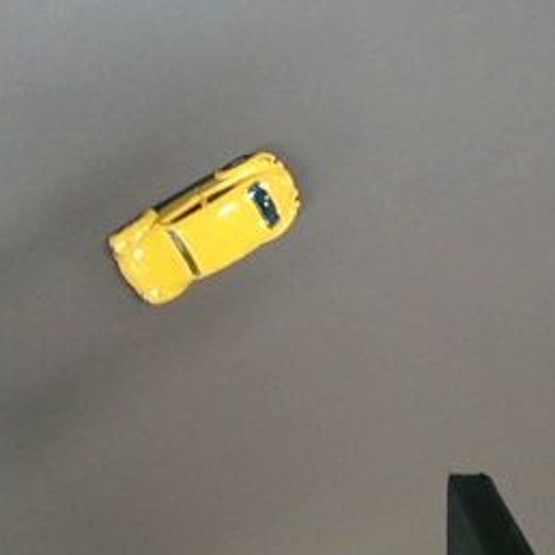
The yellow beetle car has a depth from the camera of 18 inches.
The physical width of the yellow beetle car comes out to 2 inches.
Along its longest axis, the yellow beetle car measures 4 inches.
